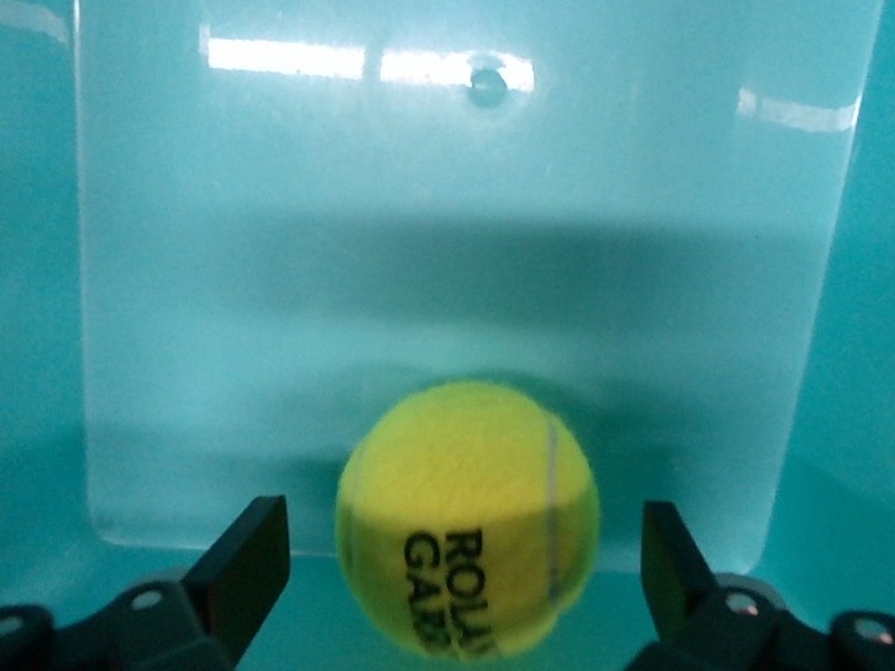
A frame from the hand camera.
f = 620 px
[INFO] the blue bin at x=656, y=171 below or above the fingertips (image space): Above
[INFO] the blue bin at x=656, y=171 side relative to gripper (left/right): Right
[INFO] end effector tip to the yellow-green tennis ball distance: 2.8 cm
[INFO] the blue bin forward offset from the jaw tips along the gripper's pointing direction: 2.6 cm
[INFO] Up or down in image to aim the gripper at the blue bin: Up
